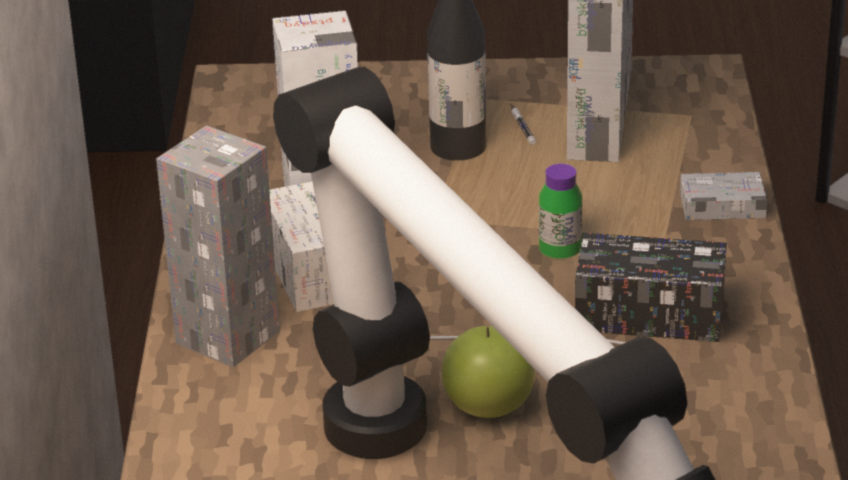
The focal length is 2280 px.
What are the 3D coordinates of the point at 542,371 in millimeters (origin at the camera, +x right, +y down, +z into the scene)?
(87, 97, 1678)

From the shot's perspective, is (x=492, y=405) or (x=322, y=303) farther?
(x=322, y=303)

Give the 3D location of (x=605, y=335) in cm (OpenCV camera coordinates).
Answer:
(17.0, 8.9, 213.5)

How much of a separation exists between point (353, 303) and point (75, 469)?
2.428 ft

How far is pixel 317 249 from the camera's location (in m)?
2.15

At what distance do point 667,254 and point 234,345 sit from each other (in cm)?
41.2

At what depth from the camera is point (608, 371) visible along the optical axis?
162.4 centimetres

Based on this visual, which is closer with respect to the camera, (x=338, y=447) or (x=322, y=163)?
(x=322, y=163)

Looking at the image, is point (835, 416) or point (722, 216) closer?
point (722, 216)

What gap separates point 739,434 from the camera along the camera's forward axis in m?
2.01

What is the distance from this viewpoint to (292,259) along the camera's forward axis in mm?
2148

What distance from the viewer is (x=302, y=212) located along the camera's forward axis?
2.20m

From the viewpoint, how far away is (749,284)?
220.0 centimetres

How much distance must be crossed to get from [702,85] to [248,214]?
68.4 centimetres

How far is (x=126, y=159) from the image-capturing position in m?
3.80

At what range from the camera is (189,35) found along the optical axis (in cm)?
416.3

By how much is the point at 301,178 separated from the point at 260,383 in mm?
256

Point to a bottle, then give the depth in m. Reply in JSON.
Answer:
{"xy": [560, 213], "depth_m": 2.217}
